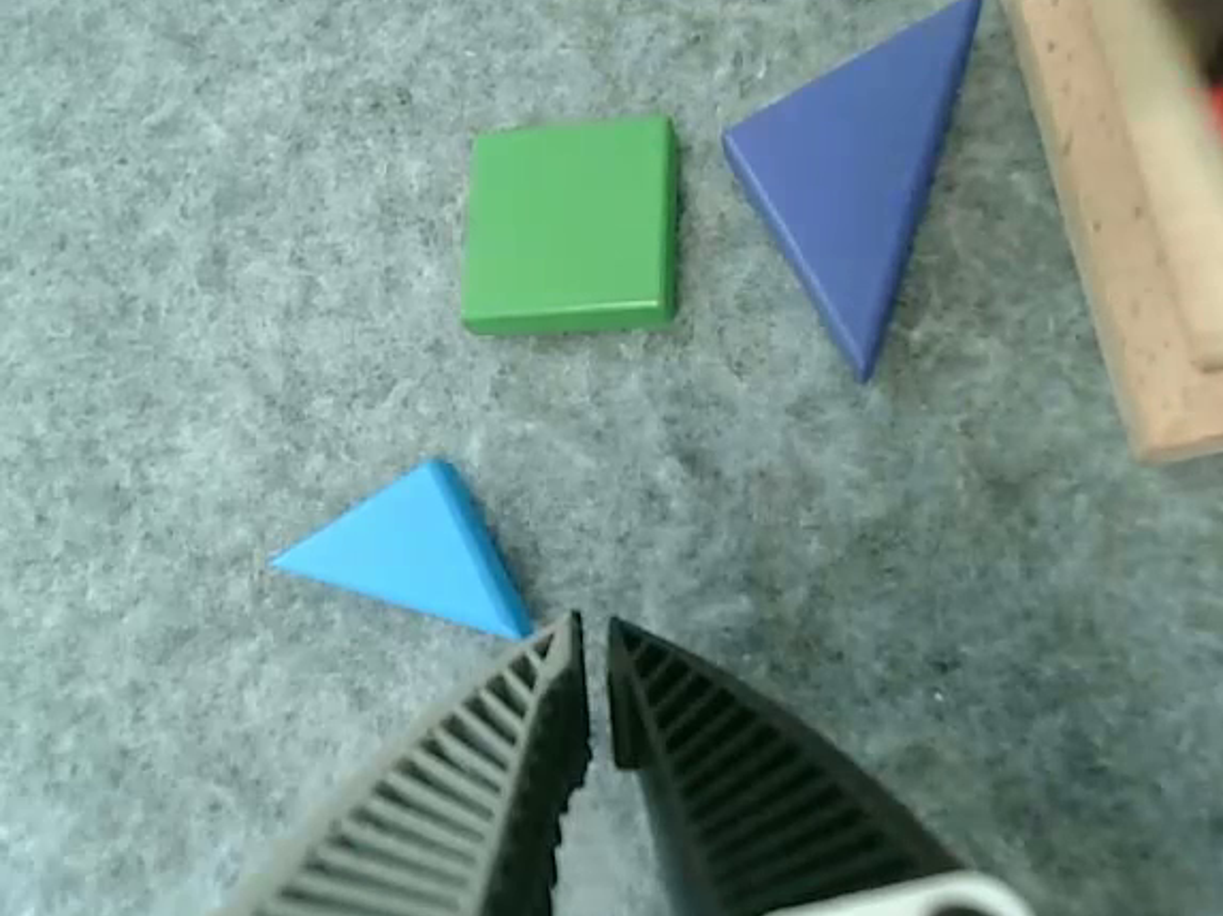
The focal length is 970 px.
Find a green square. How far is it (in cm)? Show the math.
Location: (570, 199)
Edge pixels: (468, 225), (673, 225)
Size in the image = 673 - 468 = 205 px
Physical size ≈ 3.5 cm
Distance from the camera = focal length · physical size / size in the image = 970 · 3.5 / 205 = 16.6 cm
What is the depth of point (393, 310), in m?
0.18
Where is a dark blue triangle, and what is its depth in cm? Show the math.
Location: (833, 161)
Edge pixels: (725, 130), (929, 189)
Size in the image = √((929 - 725)² + (189 - 130)²) = 212 px
Physical size ≈ 3.5 cm
Distance from the camera = focal length · physical size / size in the image = 970 · 3.5 / 212 = 16.0 cm
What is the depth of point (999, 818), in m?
0.14
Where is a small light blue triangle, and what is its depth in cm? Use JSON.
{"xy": [415, 545], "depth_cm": 16.3}
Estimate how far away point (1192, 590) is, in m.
0.14
